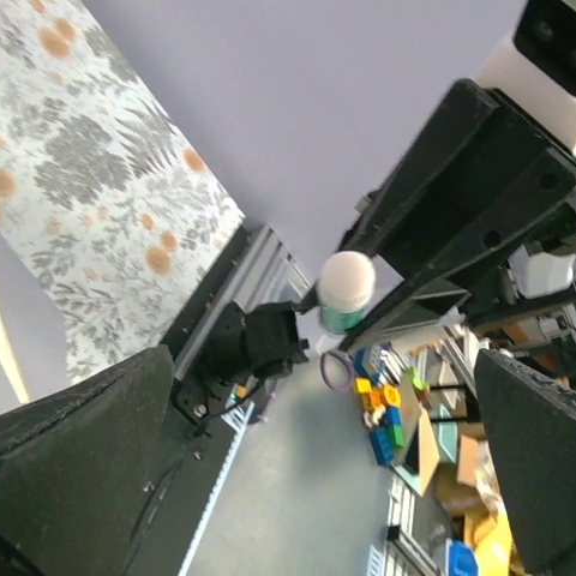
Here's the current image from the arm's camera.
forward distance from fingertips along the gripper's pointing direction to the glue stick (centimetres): 3.3
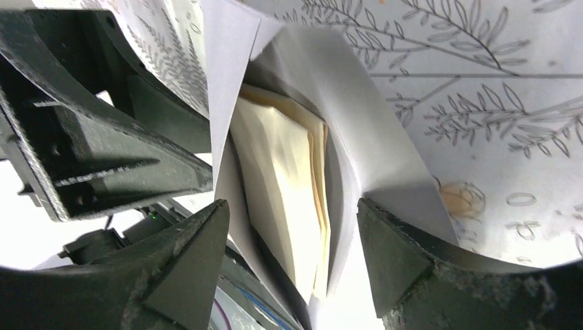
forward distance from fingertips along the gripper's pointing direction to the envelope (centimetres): 3.7
